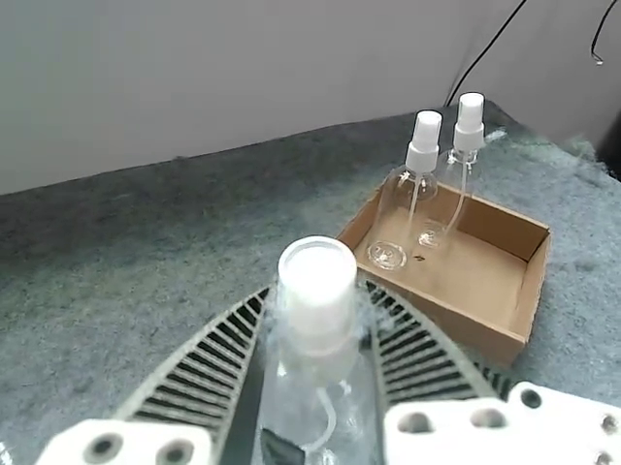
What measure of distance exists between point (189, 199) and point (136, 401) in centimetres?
37.2

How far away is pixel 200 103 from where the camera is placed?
18.11 inches

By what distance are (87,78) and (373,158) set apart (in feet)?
1.038

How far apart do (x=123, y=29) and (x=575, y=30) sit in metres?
0.694

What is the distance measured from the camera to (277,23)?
45.4 centimetres

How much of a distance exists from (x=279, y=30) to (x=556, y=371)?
0.405 metres

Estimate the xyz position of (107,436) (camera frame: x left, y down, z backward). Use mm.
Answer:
(35, 35, -75)

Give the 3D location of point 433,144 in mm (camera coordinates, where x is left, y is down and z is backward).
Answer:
(-88, -63, -318)

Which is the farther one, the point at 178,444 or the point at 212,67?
the point at 212,67

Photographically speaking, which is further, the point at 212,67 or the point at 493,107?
the point at 493,107

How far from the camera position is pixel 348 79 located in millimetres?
552

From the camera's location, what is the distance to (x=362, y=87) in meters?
0.572

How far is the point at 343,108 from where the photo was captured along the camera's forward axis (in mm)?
577

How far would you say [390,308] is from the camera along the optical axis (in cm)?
11.3

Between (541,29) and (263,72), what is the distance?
46.3 cm

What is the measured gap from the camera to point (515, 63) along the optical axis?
68.7 centimetres

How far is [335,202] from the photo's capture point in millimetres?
465

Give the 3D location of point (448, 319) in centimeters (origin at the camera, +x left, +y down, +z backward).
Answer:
(-9.8, 6.2, -31.2)

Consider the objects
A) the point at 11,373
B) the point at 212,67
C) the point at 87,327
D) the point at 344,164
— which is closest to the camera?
the point at 11,373

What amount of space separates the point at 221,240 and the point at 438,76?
1.388 feet

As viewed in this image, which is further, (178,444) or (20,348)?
(20,348)

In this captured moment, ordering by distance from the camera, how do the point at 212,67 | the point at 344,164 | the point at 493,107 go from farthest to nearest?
the point at 493,107 → the point at 344,164 → the point at 212,67

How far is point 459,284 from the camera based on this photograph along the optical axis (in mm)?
390
